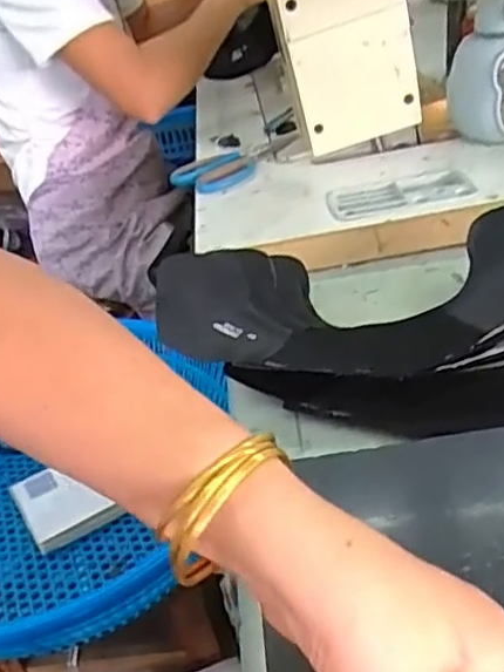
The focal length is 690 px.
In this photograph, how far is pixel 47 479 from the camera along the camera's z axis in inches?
35.66

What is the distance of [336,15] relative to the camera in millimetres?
801

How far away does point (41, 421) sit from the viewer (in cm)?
24.9

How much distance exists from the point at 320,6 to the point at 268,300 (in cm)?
39.5

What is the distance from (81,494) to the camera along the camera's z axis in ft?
2.85

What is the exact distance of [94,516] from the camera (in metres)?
0.82

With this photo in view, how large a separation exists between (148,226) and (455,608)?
102.3cm

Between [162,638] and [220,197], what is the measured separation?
553 mm

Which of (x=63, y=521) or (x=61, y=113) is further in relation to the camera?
(x=61, y=113)

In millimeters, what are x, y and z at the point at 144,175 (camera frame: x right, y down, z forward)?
(-188, -275, 1246)

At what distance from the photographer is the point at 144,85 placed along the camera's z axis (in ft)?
3.60

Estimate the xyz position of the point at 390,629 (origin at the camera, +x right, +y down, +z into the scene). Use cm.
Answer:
(4.1, 8.7, 19.6)

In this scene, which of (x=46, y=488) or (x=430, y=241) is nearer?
(x=430, y=241)

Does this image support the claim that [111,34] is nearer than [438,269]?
No

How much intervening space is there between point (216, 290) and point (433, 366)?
0.606 ft

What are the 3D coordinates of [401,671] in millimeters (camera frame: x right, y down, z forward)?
(45, 100, 196)

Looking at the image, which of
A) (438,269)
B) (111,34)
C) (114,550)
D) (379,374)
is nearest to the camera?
(379,374)

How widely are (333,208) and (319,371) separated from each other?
1.002 ft

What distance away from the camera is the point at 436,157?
0.82 m

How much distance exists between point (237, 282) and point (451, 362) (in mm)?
188

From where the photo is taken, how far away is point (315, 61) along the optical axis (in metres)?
0.82

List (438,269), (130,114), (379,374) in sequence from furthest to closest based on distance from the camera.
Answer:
(130,114) → (438,269) → (379,374)

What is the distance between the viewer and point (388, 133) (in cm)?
86.2
